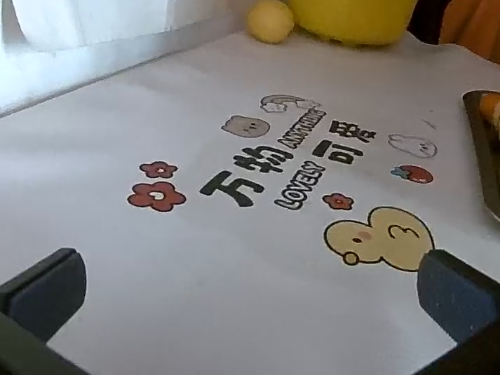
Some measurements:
width of the large round yellow-brown fruit located at 268,19? Answer in millimetres.
55 mm
camera to the large round yellow-brown fruit located at 268,19 distance pls
Answer in millimetres.
617 mm
Find the distance between the large round yellow-brown fruit located at 268,19 and the yellow bowl located at 342,7. Answer in millimetres.
97 mm
